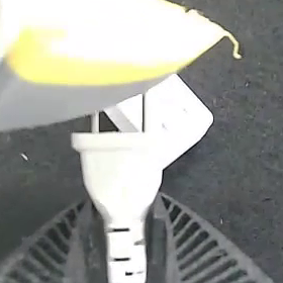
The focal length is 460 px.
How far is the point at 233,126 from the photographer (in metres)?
0.212

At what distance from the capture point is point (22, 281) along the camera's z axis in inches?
3.49

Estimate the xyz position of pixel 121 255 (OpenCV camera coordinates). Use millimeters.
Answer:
(-5, 29, 116)

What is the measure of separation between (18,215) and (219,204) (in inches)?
3.31

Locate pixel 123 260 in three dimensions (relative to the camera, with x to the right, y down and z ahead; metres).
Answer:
(-0.004, 0.030, 0.116)

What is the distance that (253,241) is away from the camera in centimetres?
19.6

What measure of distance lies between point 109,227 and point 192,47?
49 millimetres

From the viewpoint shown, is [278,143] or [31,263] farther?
[278,143]

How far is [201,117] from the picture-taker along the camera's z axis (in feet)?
0.609

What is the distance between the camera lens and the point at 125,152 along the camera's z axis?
0.117 m

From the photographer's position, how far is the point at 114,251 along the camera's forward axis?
0.116 metres

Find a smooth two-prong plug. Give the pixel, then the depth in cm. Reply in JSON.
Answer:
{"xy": [116, 166], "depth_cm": 11.7}

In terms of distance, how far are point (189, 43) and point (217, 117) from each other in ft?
0.395

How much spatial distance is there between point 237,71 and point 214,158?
4.7 cm

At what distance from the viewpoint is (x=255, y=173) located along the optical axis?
0.679 feet

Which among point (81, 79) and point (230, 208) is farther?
point (230, 208)

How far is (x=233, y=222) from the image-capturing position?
0.197 metres

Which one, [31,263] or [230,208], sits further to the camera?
[230,208]
